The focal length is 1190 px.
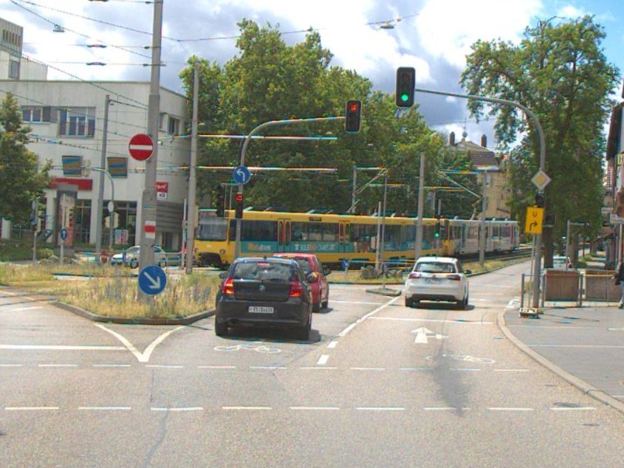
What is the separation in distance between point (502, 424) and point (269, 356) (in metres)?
6.72

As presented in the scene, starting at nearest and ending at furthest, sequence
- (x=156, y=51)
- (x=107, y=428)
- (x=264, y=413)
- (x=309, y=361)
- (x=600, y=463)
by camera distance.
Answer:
1. (x=600, y=463)
2. (x=107, y=428)
3. (x=264, y=413)
4. (x=309, y=361)
5. (x=156, y=51)

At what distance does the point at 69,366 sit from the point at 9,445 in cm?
622

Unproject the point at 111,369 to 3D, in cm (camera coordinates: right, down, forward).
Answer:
(-252, 163, 1499)

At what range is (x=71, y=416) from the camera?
35.5 ft

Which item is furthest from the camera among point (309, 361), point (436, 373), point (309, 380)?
point (309, 361)

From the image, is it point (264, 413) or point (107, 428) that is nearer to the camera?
point (107, 428)

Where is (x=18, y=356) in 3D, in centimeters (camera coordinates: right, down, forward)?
(-407, 163, 1645)

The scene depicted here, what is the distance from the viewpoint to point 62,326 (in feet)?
72.7

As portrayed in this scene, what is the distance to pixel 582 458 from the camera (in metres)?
9.36

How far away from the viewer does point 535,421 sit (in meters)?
11.6

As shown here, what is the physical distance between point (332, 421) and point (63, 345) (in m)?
8.48

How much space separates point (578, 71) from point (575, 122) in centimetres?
349

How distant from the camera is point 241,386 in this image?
534 inches

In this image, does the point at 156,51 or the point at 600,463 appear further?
the point at 156,51

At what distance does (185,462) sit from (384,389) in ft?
17.9

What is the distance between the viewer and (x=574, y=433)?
10740 millimetres

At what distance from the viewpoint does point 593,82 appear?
57143 mm

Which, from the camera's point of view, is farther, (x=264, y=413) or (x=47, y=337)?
(x=47, y=337)

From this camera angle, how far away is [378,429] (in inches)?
418

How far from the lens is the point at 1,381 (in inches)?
533

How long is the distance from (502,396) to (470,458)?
4.41m

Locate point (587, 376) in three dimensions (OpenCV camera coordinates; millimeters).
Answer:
(3579, 1769, 15491)
